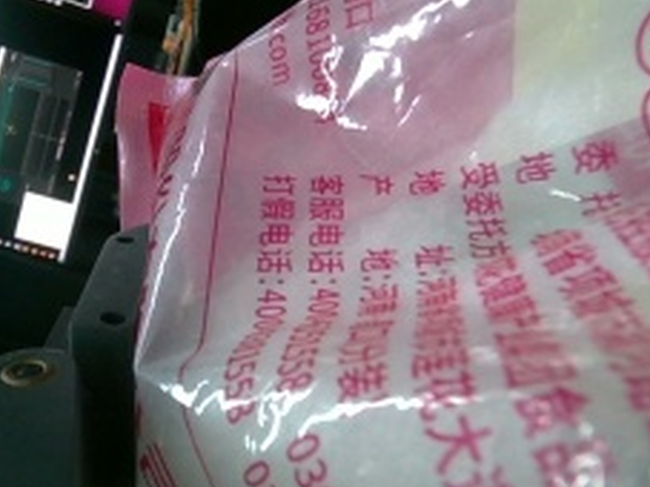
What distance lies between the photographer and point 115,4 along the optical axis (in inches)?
52.96

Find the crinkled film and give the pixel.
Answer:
(502, 330)

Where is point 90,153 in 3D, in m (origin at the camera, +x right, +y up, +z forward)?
(-0.546, 0.212, 1.392)

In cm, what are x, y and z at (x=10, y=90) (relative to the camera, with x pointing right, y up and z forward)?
(-71.4, 35.2, 133.4)

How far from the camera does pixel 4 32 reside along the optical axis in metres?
1.309

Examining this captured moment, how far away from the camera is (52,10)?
132.1cm

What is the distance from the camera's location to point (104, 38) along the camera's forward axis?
135.4cm

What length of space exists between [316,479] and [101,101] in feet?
4.757

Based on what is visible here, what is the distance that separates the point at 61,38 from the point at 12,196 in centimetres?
38.0

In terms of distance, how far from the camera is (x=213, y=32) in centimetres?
93.7

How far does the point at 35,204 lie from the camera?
1397mm

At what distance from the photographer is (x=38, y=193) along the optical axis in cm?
139.3

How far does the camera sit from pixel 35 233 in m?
1.414
